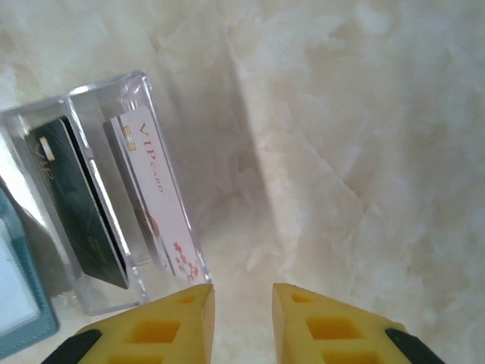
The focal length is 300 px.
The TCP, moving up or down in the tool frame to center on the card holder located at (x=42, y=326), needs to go 6.7 cm down.
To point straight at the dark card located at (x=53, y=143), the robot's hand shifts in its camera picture up.
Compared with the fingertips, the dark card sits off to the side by 8.8 cm to the left.
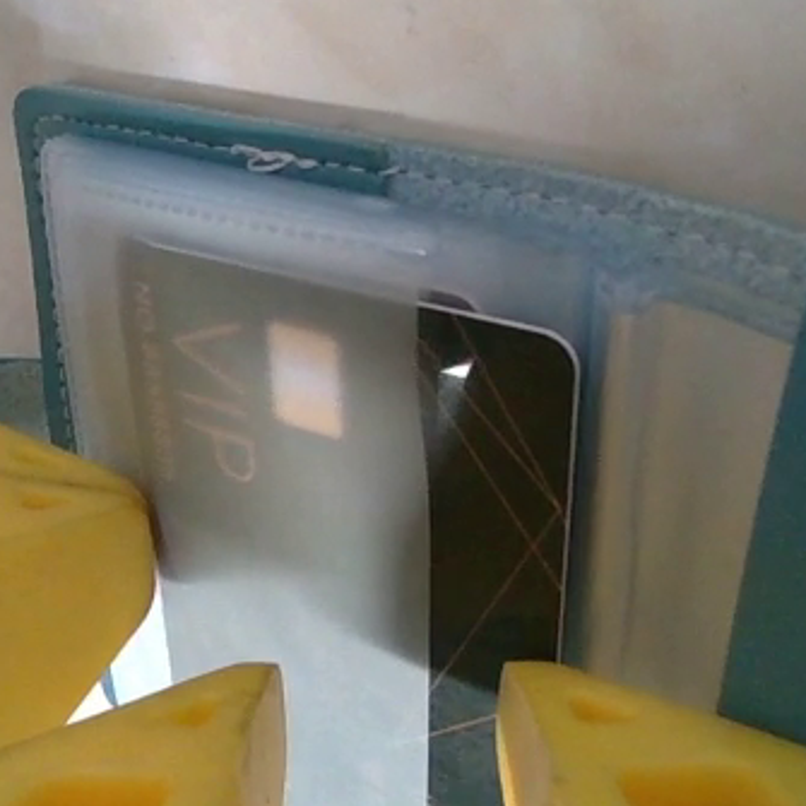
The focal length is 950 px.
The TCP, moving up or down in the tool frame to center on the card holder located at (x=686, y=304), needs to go 4.3 cm up.
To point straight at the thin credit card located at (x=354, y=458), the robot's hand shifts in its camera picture up.
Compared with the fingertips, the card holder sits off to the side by 2.3 cm to the right.
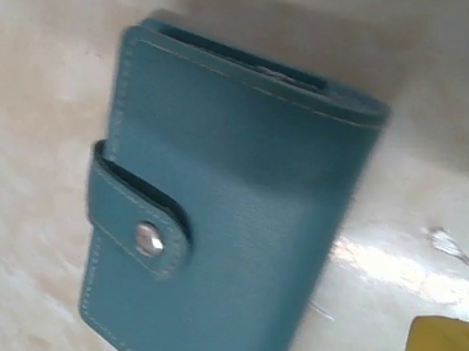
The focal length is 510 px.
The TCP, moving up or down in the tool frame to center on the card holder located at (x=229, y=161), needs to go 1.6 cm up.
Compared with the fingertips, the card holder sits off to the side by 0.8 cm to the right.
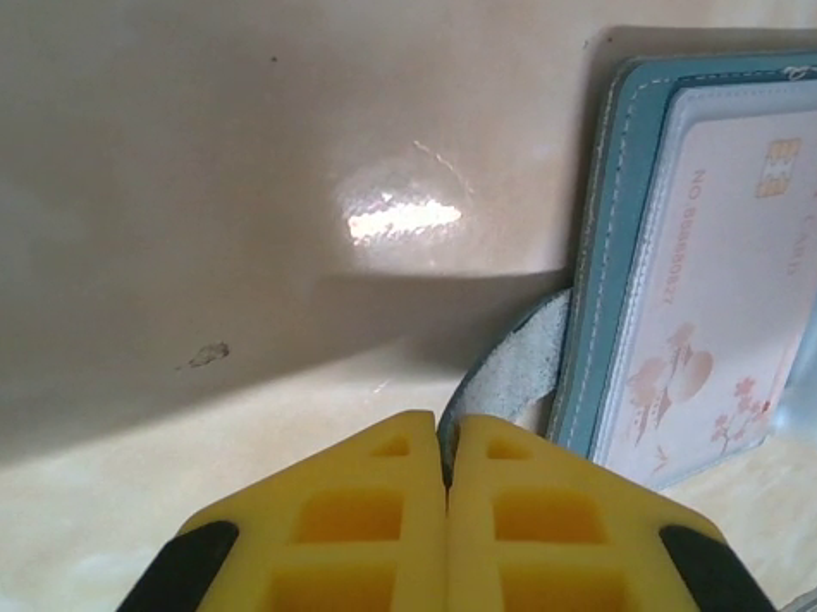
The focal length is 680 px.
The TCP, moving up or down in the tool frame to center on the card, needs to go 0.4 cm up.
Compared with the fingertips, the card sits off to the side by 5.5 cm to the right.
